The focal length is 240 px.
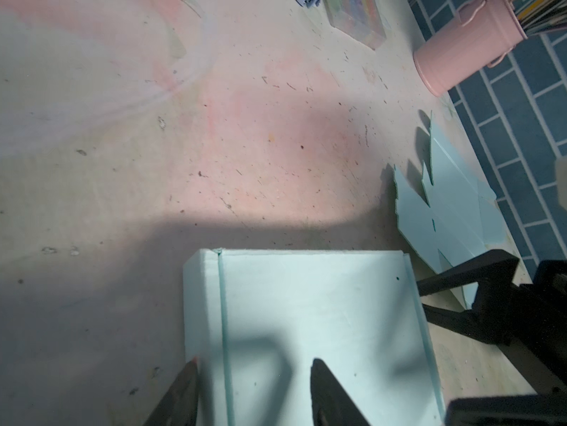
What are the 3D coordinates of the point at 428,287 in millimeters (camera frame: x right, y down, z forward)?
(105, 52, 187)

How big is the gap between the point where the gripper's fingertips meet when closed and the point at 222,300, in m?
0.028

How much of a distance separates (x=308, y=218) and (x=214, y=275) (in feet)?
0.386

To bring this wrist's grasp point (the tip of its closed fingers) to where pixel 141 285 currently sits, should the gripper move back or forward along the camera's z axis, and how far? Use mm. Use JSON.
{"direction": "forward", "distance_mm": 21}

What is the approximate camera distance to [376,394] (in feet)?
0.410

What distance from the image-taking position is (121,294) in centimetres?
10.4

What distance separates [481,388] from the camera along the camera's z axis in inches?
11.04

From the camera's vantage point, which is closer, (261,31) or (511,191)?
(261,31)

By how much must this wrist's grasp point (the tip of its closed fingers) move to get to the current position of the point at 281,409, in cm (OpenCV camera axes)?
(1.2, 1.6, 0.3)

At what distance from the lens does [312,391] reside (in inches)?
3.34

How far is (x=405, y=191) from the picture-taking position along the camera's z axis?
0.297m

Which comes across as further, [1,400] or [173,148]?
[173,148]

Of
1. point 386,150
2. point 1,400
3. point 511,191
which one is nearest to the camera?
point 1,400

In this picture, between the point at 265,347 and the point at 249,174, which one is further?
the point at 249,174

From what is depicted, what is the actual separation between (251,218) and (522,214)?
0.662m

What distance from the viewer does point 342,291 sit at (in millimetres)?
132

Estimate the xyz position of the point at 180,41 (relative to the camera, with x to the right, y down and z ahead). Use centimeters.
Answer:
(-7.5, -11.4, 17.2)

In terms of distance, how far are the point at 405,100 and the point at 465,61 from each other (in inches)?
5.32

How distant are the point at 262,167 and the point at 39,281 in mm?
142

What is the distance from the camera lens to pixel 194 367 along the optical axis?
0.081 meters

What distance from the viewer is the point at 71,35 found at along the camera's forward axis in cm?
12.6

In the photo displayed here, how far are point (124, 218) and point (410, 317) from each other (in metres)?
0.183

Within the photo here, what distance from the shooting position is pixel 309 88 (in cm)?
25.7

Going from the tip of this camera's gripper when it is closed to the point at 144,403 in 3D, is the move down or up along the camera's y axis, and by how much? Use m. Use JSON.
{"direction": "down", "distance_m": 0.023}

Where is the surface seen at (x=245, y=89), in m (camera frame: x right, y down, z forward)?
(-0.033, -0.093, 0.199)

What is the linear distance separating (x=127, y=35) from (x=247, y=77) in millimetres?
89

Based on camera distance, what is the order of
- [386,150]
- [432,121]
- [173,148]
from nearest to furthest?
[173,148] < [386,150] < [432,121]
